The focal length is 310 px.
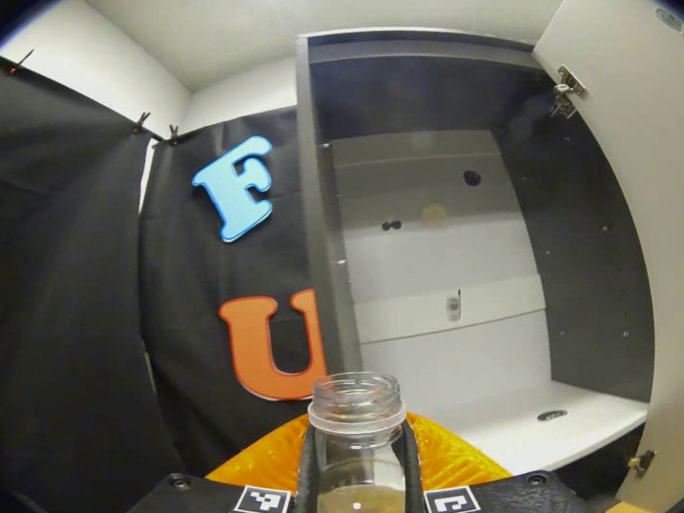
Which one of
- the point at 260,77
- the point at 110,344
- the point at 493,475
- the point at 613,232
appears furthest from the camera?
the point at 260,77

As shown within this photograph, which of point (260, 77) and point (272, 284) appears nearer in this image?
point (272, 284)

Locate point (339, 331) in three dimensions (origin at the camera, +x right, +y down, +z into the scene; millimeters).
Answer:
(-3, 64, 226)

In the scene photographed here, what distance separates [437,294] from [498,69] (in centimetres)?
42.9

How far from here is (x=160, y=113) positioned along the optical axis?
150.1 cm

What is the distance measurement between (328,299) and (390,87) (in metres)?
0.384

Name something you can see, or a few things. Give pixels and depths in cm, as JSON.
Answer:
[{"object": "open cabinet", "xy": [446, 246], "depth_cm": 50.6}, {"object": "white cabinet shelf", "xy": [549, 431], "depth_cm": 25.4}]

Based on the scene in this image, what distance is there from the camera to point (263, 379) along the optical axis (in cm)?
62.8

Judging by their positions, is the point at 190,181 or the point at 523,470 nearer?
the point at 523,470

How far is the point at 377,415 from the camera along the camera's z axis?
0.099m

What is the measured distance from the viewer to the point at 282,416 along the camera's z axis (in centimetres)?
59.6

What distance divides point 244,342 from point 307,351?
156mm

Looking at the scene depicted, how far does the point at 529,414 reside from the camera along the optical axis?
327mm

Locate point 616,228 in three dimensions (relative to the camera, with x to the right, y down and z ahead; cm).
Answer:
(33.5, -4.6, 26.2)

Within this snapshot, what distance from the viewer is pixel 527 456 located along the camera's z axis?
0.216 meters

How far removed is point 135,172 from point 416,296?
93.1cm

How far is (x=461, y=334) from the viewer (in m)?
0.472

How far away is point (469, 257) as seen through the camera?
0.498 meters
